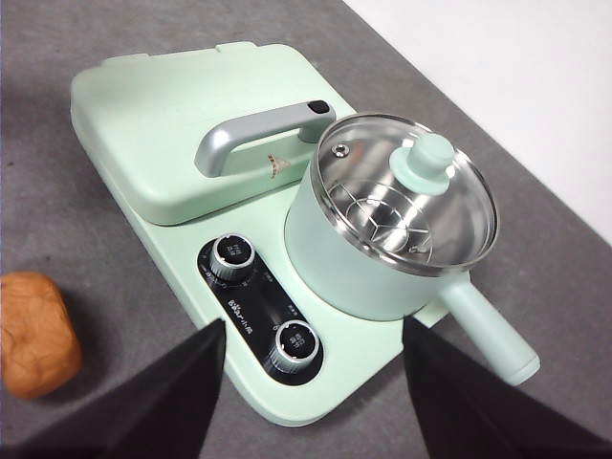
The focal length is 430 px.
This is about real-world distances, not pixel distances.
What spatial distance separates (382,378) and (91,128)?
0.333 m

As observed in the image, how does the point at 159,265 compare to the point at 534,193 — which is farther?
the point at 534,193

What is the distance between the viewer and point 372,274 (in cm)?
31.0

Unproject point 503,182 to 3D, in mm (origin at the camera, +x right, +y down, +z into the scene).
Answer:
(281, -68, 642)

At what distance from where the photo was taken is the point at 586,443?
0.066m

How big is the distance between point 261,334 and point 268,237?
0.296 ft

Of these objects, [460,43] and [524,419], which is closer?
[524,419]

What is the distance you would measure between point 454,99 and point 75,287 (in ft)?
2.096

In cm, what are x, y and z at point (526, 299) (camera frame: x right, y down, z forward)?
(25.2, 8.5, 51.4)

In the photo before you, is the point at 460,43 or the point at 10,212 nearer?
the point at 10,212

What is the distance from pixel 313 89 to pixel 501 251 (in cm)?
31.0

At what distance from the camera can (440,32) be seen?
0.715 metres

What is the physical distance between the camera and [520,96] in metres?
0.660

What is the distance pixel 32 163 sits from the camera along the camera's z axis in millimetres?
409

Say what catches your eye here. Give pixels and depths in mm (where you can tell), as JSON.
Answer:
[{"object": "steamer", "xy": [382, 244]}, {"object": "lid", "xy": [406, 191]}, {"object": "potato", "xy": [37, 333], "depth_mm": 284}]

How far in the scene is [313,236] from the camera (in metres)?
0.330

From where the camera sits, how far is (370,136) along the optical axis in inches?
14.70

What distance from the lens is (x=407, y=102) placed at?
688mm
